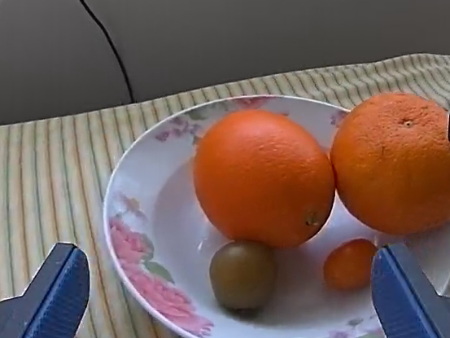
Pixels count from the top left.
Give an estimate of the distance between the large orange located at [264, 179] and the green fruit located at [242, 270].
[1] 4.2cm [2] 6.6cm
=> 1
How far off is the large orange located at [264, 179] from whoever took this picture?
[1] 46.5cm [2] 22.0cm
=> 2
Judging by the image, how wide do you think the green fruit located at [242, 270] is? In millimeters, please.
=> 29mm
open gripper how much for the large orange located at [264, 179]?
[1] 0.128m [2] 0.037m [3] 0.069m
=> 3
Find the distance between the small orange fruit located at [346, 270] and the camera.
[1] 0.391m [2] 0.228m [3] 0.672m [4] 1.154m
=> 2
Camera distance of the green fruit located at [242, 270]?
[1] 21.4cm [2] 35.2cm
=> 1
